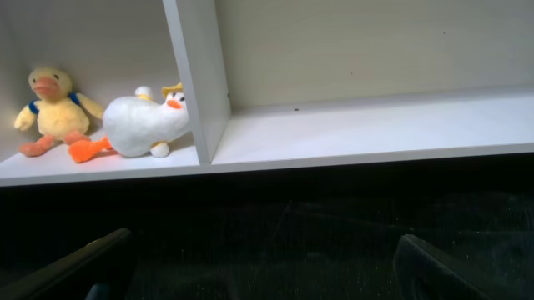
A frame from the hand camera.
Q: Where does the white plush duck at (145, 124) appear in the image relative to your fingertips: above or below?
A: The white plush duck at (145, 124) appears above the fingertips in the image.
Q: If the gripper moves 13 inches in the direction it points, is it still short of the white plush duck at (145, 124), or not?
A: nope
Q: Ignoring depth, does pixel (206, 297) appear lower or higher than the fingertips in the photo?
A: Pixel (206, 297) is lower in the photo.
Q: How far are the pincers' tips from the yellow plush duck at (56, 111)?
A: The yellow plush duck at (56, 111) lies roughly 17.4 inches from the fingertips.
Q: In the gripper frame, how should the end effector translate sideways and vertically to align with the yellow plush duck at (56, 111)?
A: The sideways and vertical offset from the gripper's axis to the yellow plush duck at (56, 111) is 12.4 inches to the left and 2.4 inches down.
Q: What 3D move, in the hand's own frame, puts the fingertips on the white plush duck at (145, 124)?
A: Measured from the fingertips in the gripper's frame, the white plush duck at (145, 124) lies 5.9 inches to the left, 2.1 inches down and 9.0 inches forward.
